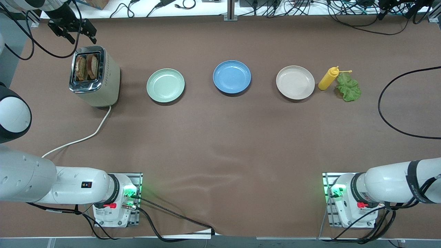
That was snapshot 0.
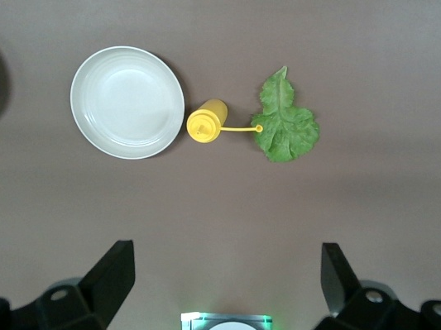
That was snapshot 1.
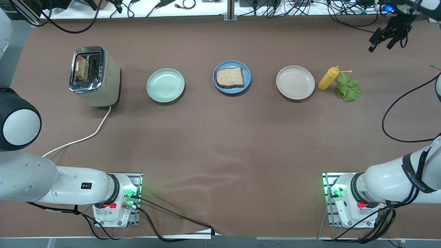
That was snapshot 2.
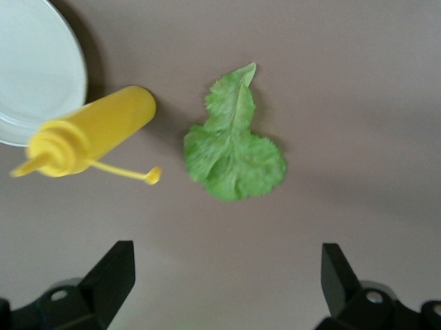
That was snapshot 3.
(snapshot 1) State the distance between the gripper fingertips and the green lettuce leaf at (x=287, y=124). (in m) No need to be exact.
Around 0.42 m
